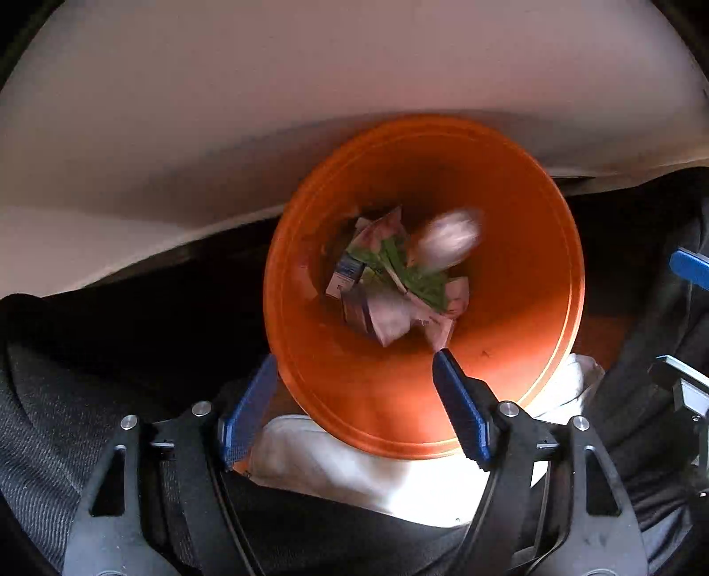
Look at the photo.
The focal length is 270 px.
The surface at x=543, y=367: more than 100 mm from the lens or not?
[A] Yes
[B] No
A

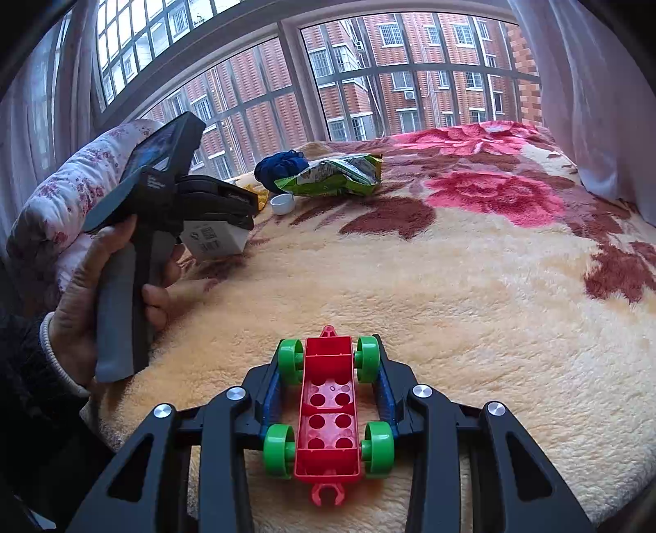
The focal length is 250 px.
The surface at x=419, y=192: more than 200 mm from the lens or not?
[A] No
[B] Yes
B

